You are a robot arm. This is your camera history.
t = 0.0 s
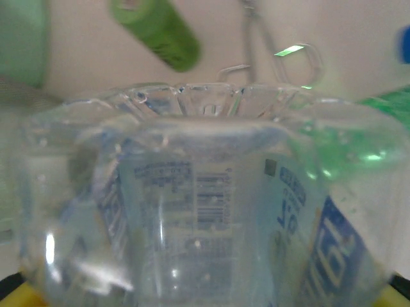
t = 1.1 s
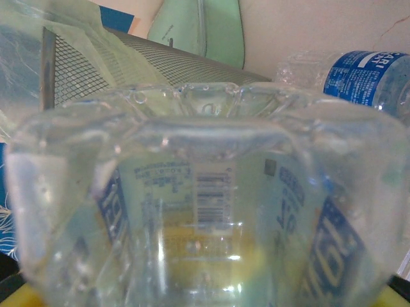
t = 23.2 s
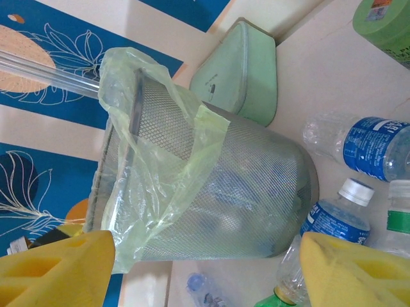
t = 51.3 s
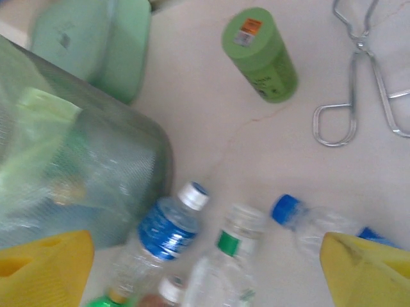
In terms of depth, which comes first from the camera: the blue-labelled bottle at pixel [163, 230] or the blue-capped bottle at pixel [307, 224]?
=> the blue-capped bottle
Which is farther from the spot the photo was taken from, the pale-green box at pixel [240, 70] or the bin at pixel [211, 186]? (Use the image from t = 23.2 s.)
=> the pale-green box
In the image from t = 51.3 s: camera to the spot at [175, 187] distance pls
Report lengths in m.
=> 0.358 m
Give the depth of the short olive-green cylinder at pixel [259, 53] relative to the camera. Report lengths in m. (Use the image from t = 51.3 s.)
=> 0.215 m
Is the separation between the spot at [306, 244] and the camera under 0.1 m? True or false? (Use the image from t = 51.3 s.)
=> false
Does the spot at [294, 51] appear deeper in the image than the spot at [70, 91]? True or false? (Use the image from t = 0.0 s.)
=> false
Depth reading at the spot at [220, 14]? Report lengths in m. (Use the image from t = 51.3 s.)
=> 0.381 m
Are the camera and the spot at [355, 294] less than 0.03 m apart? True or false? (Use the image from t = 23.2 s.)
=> false
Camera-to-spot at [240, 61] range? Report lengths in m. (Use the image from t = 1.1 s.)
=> 0.419 m
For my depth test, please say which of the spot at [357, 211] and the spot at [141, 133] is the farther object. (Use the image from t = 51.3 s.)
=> the spot at [141, 133]
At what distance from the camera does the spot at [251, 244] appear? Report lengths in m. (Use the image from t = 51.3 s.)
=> 0.252 m
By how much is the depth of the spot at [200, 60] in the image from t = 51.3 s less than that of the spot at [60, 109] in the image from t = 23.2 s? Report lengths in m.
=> 0.387 m
